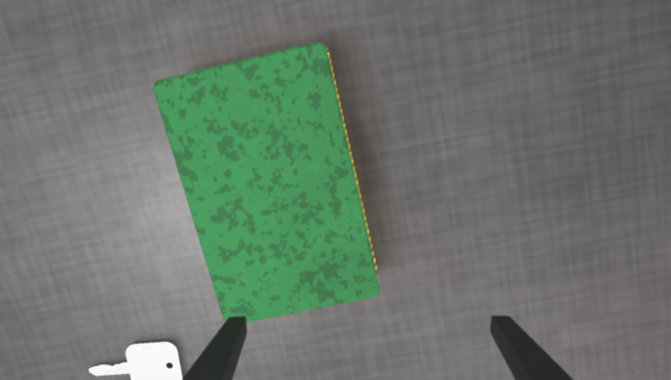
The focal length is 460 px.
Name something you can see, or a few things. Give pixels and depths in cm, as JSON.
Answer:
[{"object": "key", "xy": [147, 362], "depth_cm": 23.7}, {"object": "sponge", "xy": [271, 183], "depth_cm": 19.1}]

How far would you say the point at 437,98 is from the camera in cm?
20.8

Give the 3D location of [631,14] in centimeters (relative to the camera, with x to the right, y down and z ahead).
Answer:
(12.8, -7.6, 19.8)

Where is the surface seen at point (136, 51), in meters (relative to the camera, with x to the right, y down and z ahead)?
(-0.089, -0.062, 0.206)

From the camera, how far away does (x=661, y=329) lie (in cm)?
23.1

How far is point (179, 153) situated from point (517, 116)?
149 mm

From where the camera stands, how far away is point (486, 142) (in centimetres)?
21.2

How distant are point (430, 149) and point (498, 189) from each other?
38 mm

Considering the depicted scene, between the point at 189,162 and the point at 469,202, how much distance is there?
0.421 feet

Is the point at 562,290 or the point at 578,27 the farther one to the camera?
the point at 562,290

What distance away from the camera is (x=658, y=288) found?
0.23 meters

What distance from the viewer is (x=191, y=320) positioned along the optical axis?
0.23 meters

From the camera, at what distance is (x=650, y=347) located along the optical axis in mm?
233

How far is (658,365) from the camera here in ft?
0.77

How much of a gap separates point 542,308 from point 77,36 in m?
0.25

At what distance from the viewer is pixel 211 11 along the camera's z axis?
0.662 feet

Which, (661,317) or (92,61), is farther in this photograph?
(661,317)
